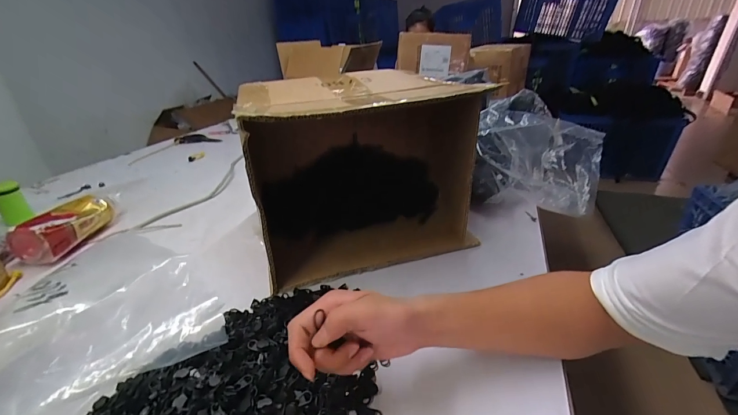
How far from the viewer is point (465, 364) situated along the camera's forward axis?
34.6cm

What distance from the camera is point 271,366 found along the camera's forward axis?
0.332 m

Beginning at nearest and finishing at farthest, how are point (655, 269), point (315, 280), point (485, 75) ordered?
point (655, 269) < point (315, 280) < point (485, 75)

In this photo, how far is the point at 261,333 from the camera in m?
0.368

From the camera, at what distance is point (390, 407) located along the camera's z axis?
1.024 ft

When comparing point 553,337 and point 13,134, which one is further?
point 13,134

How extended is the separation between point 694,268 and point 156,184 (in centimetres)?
100.4

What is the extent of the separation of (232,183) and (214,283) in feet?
1.169

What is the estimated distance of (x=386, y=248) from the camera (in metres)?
0.528

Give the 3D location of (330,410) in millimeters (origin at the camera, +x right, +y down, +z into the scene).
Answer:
(-35, 189, 304)

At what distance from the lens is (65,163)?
71.21 inches

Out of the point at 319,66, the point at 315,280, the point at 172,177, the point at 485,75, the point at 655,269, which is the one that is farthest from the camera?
the point at 319,66

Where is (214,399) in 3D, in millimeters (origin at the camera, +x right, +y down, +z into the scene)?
(-141, 175, 298)

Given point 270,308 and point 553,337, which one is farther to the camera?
point 270,308

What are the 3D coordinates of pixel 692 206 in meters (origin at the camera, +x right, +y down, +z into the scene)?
(1.291, -0.003, 1.304)

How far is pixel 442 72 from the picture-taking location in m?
1.213

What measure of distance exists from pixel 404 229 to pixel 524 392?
12.37 inches

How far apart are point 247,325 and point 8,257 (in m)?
0.475

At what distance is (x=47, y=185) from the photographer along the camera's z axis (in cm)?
83.7

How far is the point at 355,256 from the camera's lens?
51.6 centimetres

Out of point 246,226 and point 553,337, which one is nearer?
point 553,337

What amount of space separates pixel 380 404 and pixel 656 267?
0.278m

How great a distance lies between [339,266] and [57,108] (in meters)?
2.045
